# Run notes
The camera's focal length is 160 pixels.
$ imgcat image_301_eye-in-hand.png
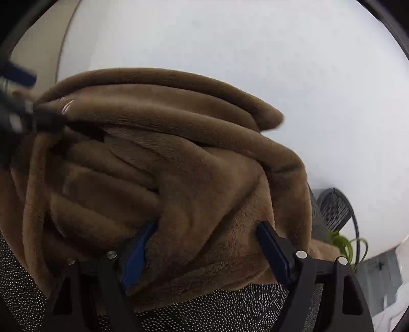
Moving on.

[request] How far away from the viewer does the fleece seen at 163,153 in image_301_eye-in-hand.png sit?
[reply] 9.7 centimetres
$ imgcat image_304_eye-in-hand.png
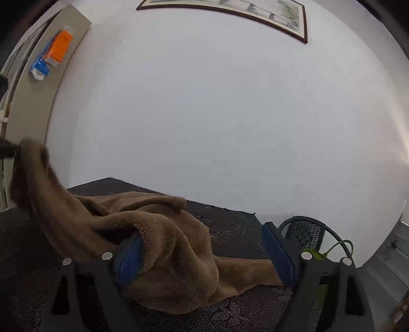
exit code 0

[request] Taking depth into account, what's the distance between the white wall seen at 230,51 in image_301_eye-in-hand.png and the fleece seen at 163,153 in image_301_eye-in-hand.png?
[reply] 50.0 centimetres
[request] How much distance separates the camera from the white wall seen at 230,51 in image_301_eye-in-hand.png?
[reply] 38.3 centimetres
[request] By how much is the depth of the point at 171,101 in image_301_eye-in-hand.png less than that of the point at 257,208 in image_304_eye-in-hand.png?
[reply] 71.9 centimetres
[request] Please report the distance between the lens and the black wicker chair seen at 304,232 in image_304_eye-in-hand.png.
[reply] 76.2 centimetres
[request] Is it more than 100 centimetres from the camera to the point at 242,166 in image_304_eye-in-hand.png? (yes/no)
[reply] no
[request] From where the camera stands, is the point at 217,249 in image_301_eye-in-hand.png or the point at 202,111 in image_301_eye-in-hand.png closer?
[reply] the point at 217,249 in image_301_eye-in-hand.png
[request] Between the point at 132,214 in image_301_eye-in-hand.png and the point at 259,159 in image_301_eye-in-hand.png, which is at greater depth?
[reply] the point at 259,159 in image_301_eye-in-hand.png
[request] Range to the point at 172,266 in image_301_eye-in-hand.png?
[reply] 8.6 centimetres
